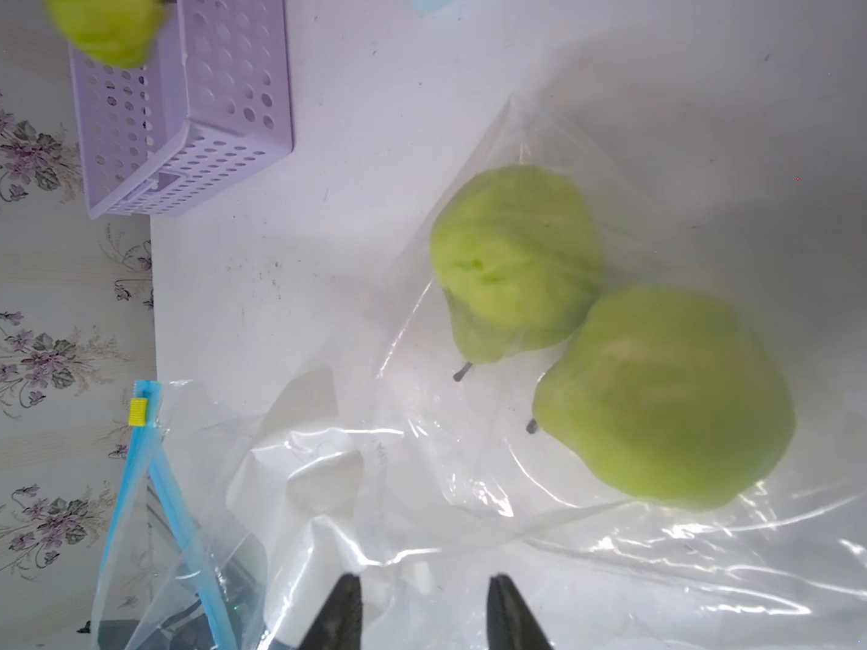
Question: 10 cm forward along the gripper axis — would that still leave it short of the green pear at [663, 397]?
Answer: Nope.

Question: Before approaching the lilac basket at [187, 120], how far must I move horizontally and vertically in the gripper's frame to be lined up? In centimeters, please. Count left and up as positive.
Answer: +14.6, +10.1

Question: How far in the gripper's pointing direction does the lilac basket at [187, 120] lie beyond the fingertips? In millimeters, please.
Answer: 231

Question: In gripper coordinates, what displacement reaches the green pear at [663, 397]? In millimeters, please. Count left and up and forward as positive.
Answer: -74, +24, +45

